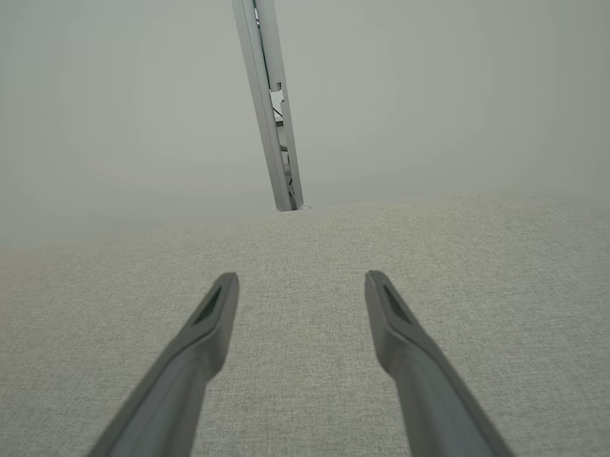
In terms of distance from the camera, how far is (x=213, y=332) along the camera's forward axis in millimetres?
80

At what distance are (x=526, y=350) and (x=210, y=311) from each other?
214 mm

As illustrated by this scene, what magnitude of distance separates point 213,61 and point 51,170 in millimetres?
453

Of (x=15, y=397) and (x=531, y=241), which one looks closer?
(x=15, y=397)

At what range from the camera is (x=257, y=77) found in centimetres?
63.1

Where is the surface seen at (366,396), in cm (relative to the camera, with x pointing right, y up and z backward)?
(3.7, -10.2, -18.3)

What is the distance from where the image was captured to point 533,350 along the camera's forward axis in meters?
0.20

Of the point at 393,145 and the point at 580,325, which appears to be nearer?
the point at 580,325

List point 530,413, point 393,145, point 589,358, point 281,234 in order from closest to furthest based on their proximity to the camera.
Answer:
point 530,413 < point 589,358 < point 281,234 < point 393,145

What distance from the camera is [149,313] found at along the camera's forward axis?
0.890 feet

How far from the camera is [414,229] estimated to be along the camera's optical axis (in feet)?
1.16

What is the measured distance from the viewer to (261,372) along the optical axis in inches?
8.04

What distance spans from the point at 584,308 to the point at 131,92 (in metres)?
0.77

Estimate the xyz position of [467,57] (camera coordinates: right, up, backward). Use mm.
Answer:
(302, 319, -606)

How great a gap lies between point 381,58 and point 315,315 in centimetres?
55.3

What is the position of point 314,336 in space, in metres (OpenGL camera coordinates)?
(0.007, -0.080, -0.226)

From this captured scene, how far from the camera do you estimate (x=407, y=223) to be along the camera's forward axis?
369mm

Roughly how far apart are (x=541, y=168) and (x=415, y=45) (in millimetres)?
386

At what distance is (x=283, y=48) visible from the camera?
61.3cm

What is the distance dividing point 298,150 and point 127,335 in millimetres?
540

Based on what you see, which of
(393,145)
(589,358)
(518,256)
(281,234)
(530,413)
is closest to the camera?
(530,413)

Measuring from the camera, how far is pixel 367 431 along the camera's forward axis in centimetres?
16.4
